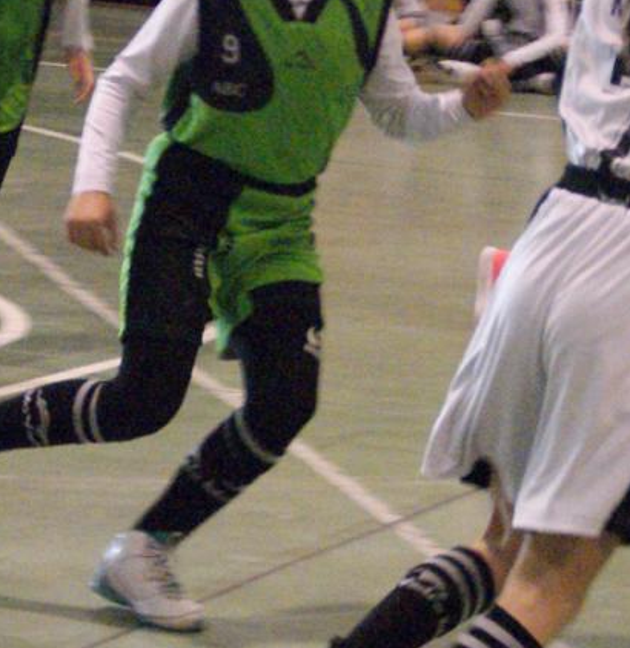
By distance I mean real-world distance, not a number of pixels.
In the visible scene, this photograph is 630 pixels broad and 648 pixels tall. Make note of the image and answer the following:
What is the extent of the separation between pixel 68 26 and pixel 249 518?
229 cm

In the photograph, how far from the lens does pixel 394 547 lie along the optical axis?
17.3 feet

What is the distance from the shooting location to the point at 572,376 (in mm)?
3302

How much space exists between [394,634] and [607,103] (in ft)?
2.94

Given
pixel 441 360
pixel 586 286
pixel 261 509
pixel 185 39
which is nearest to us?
pixel 586 286

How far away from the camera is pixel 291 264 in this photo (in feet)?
14.9

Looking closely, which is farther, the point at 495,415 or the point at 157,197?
the point at 157,197

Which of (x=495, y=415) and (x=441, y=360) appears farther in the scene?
(x=441, y=360)

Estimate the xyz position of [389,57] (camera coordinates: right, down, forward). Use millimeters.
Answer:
(155, -555, 4621)

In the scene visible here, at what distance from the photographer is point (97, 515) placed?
5.40 meters

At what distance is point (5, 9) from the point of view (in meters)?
6.75

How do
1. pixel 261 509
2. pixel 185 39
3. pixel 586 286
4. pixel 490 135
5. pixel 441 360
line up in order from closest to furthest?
pixel 586 286
pixel 185 39
pixel 261 509
pixel 441 360
pixel 490 135

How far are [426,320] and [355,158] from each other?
394 cm

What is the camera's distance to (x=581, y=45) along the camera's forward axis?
350cm

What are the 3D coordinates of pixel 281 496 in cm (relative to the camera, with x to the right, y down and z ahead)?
(-8, 44, 567)

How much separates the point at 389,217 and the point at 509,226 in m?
0.54

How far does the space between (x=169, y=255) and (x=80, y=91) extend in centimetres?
265

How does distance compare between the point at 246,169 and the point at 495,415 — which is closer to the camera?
the point at 495,415

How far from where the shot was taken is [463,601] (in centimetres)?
356

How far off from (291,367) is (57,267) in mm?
4099

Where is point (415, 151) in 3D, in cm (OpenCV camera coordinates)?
(55, -94, 1206)

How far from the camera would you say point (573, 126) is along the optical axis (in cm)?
348

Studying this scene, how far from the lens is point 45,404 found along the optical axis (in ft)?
15.2
